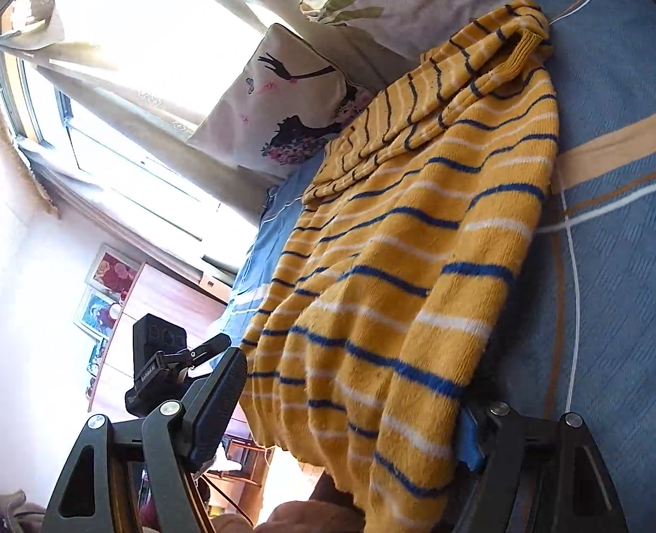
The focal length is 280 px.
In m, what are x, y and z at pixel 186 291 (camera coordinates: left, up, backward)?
(1.058, -0.180, -1.905)

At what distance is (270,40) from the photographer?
1.111 ft

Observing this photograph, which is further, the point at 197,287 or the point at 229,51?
the point at 197,287

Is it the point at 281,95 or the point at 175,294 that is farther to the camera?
the point at 175,294

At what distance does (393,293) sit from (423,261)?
2.3cm

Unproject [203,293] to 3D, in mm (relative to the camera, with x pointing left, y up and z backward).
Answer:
(938, -197, -1960)

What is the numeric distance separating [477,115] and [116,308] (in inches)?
106.15

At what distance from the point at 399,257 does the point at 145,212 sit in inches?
75.19

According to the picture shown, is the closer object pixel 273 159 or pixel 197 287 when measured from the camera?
pixel 273 159

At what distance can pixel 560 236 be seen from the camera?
0.084 meters

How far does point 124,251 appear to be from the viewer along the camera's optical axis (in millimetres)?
2105

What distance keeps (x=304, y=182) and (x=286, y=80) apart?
21.9 centimetres

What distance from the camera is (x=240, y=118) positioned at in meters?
0.496

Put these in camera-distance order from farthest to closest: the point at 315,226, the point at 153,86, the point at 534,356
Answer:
the point at 153,86 > the point at 315,226 > the point at 534,356

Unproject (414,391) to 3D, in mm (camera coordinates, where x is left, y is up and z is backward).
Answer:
(-30, -44, -89)

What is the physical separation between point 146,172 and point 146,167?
0.037 metres

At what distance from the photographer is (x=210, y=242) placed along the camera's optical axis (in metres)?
1.508

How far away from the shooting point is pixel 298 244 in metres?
0.344

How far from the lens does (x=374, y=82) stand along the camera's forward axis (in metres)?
0.476

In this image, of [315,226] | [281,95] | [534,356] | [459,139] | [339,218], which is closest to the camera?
[534,356]

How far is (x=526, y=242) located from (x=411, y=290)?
0.203ft

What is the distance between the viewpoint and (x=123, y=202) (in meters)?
1.468

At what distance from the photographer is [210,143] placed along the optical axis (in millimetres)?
566
